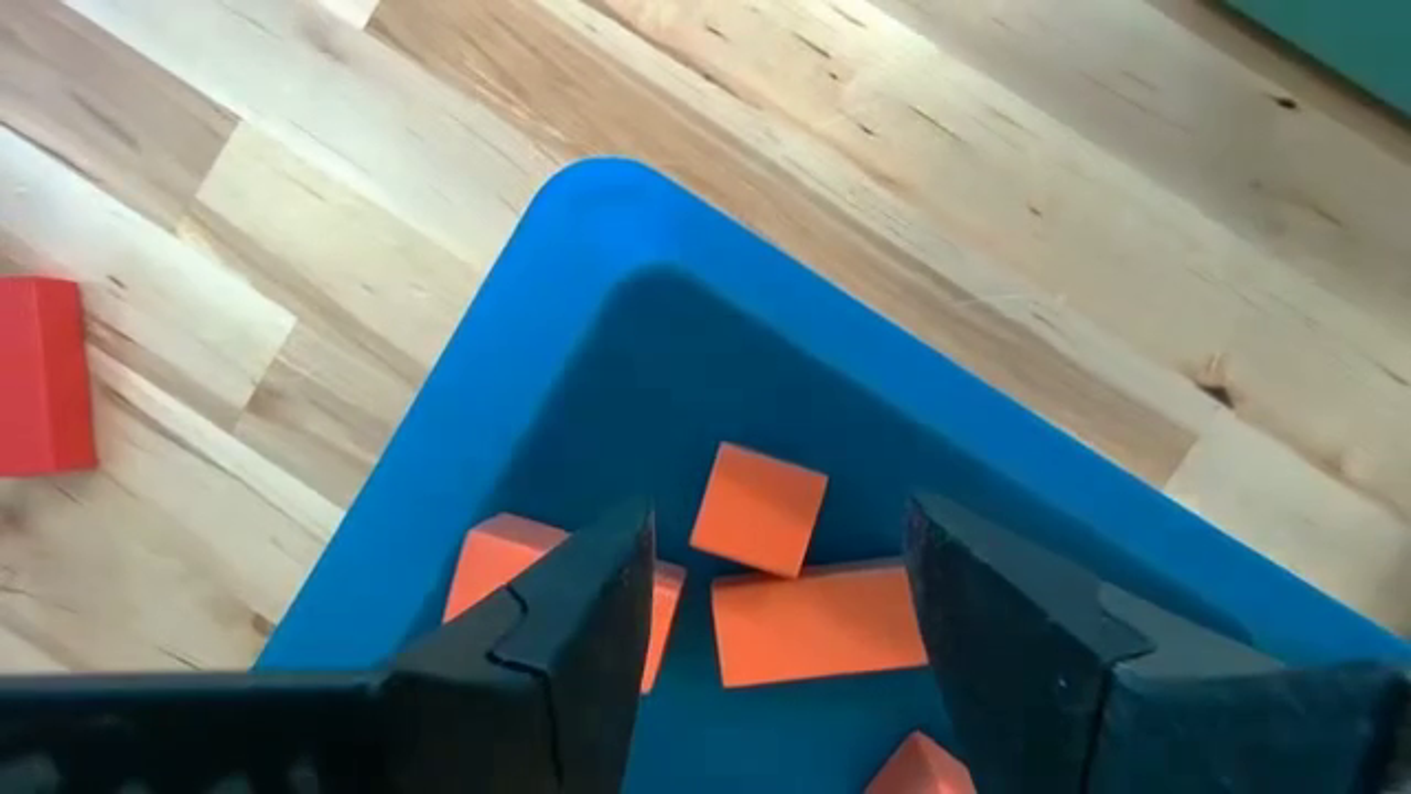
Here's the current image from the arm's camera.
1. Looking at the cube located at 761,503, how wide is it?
about 0.030 meters
